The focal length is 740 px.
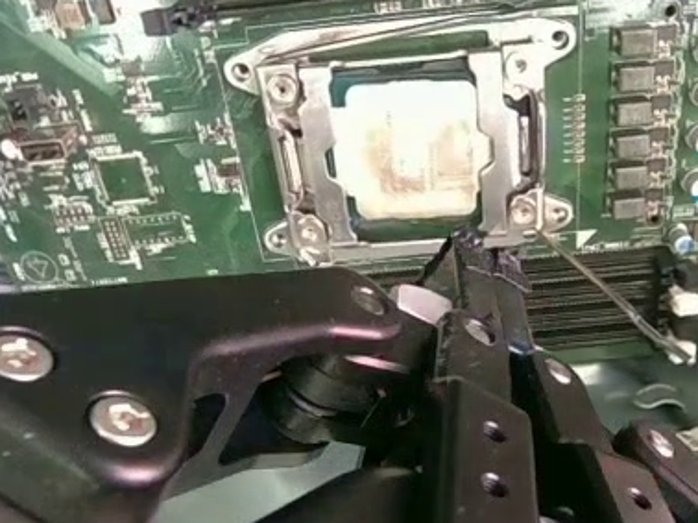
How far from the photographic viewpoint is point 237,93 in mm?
229

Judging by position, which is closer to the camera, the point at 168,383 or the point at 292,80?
the point at 168,383

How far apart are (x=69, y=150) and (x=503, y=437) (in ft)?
0.630

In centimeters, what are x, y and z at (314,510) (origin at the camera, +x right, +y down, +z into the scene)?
(-0.4, 2.6, 7.5)

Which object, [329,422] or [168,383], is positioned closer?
[168,383]

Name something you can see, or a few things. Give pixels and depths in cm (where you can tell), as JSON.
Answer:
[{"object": "cpu cover", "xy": [305, 141], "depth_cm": 22.7}, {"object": "thin silvery wire lever", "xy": [637, 320]}]

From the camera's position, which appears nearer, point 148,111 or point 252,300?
point 252,300

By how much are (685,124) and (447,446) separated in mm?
177

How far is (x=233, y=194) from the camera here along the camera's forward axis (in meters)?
0.245

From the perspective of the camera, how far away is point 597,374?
265mm

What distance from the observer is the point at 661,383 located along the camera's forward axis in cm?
25.2

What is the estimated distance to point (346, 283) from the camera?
0.112m

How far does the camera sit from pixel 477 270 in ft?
0.480

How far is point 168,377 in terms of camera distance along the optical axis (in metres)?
0.078

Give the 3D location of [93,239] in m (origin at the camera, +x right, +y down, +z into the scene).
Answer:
(-0.085, -0.007, 0.257)

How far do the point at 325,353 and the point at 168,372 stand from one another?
0.091 ft

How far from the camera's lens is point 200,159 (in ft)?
0.787

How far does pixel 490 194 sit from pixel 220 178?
0.282 ft
